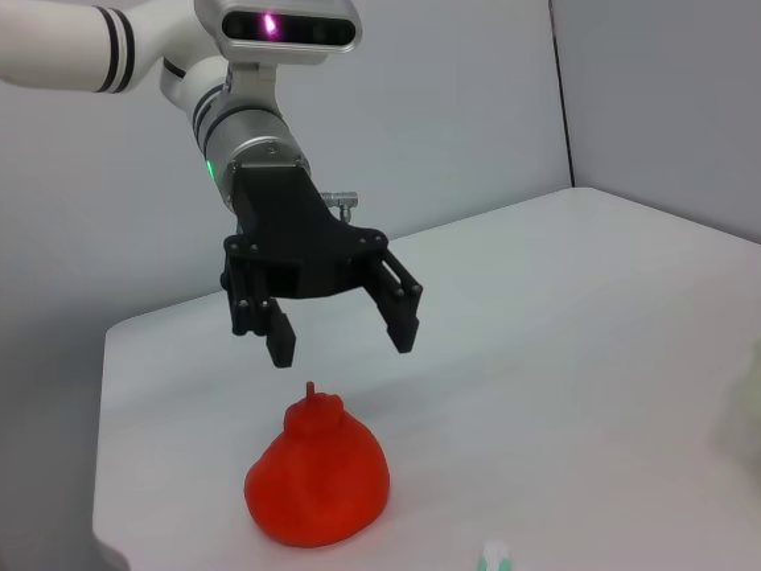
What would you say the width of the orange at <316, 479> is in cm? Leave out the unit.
7.4
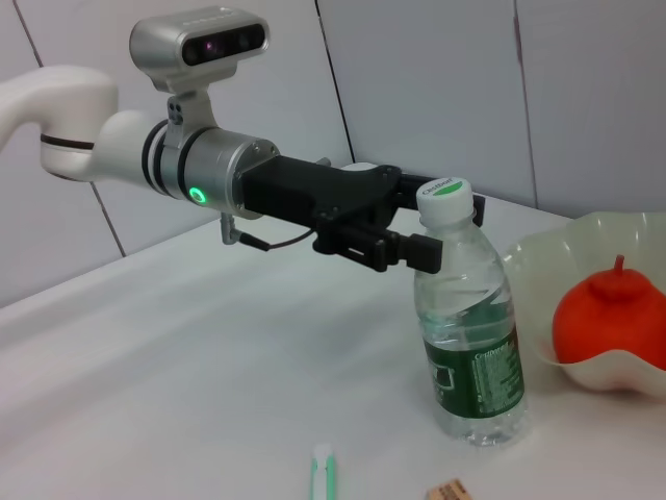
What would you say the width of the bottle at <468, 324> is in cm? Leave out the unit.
5.7
